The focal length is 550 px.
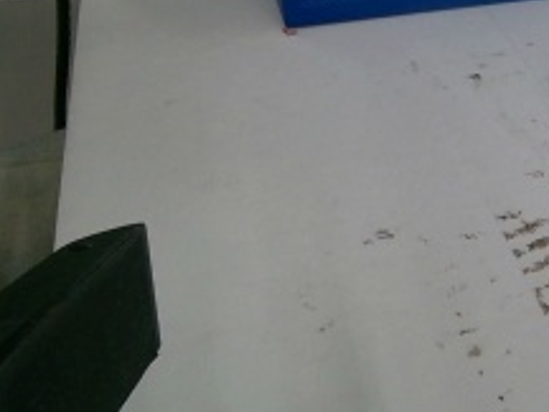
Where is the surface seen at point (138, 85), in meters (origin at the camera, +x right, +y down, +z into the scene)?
(-0.085, -0.078, 0.376)

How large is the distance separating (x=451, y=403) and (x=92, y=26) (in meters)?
0.356

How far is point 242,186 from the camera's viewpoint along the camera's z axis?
12.26 inches

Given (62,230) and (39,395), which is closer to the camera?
(39,395)

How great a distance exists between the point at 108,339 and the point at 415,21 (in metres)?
0.372

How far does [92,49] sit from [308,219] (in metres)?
0.215

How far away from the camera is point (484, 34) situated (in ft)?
1.242

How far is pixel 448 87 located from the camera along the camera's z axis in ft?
1.139

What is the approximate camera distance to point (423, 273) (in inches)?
10.36

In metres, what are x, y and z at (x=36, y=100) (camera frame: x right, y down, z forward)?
(-0.546, -0.248, 1.412)

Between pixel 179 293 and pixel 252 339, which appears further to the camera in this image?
pixel 179 293

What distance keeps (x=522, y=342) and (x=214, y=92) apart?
238 mm

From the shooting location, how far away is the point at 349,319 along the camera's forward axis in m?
0.253

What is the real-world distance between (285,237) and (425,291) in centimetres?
7.6

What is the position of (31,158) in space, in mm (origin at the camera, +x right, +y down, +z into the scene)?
(-204, -40, 516)

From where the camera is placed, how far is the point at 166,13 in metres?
0.427

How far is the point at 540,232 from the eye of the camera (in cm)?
26.9

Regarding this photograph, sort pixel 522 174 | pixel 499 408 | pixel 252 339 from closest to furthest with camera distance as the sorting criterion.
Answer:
pixel 499 408
pixel 252 339
pixel 522 174

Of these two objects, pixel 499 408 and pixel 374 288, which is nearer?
pixel 499 408

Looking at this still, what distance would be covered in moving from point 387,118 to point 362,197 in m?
0.065

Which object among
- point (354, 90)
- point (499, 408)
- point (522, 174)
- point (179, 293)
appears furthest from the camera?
point (354, 90)

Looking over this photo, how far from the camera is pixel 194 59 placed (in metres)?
0.388

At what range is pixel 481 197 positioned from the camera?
288mm
